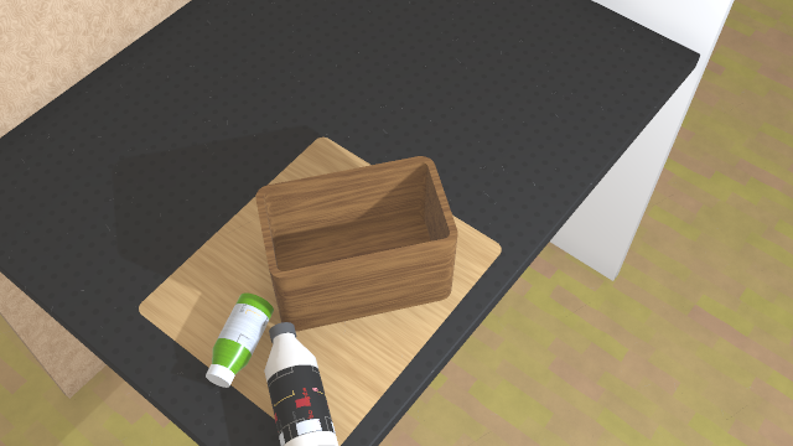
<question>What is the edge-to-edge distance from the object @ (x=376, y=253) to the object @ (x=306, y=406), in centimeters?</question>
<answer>0.8</answer>
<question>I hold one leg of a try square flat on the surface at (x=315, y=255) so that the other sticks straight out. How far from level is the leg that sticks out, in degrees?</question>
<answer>90</answer>
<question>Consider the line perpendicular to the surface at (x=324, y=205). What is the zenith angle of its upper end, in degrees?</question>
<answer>90</answer>
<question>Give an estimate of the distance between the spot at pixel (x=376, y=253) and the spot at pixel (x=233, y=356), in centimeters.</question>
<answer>20.2</answer>
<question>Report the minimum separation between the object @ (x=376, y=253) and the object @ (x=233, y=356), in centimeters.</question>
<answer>0.6</answer>
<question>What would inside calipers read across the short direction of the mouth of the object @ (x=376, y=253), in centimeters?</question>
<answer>11.2</answer>
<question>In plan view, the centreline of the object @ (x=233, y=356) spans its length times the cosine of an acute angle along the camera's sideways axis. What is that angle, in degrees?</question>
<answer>71</answer>
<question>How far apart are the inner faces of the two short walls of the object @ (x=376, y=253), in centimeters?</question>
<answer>19.7</answer>
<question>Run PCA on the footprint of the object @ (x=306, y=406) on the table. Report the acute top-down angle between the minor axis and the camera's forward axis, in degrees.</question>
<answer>74</answer>
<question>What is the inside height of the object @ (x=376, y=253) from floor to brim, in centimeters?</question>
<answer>11.7</answer>
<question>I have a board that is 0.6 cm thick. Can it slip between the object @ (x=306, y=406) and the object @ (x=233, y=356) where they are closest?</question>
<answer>Yes</answer>
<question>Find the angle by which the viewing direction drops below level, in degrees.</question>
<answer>56</answer>
